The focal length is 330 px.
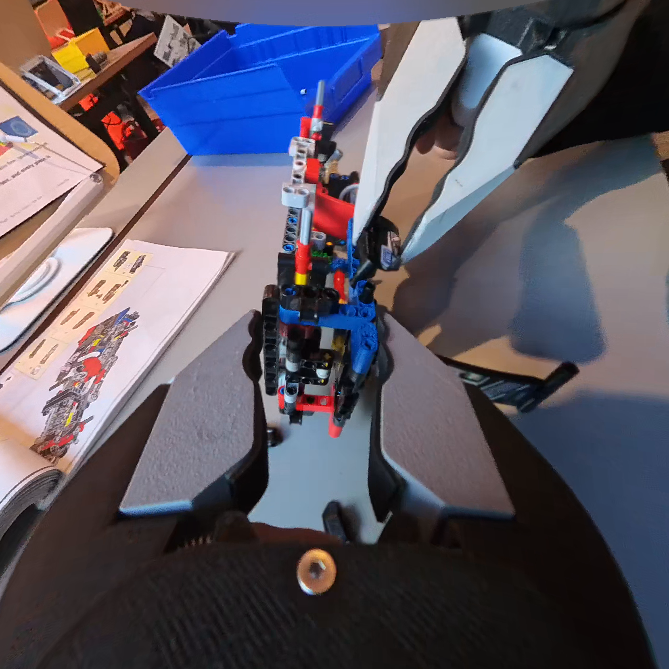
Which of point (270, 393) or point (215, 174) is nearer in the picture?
point (270, 393)

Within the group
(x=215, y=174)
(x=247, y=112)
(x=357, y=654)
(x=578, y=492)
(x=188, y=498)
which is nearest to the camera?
(x=357, y=654)

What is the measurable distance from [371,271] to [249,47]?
63.8 cm

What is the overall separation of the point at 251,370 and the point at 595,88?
0.179m

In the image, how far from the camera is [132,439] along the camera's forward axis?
73mm

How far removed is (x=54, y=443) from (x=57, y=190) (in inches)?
11.86

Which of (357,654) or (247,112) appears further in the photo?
(247,112)

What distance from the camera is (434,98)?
0.152m

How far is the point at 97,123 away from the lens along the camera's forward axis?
1.768 metres

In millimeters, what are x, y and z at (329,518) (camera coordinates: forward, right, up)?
(171, -4, -99)

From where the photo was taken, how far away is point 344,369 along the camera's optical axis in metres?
0.148

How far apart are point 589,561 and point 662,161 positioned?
14.45 inches

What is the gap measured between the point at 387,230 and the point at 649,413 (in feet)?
0.524

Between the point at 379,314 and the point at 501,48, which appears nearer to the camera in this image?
the point at 379,314

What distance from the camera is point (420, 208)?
1.016 ft

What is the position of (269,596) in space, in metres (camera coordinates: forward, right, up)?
(0.045, -0.010, -0.038)

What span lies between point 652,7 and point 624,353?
0.218 metres

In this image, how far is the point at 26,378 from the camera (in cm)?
31.5

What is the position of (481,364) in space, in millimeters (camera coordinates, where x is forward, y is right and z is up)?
(207, 91, -19)

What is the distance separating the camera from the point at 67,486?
62 mm

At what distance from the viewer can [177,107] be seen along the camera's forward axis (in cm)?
47.5

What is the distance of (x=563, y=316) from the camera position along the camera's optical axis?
0.211 m

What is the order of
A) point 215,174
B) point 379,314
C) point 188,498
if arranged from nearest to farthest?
point 188,498, point 379,314, point 215,174
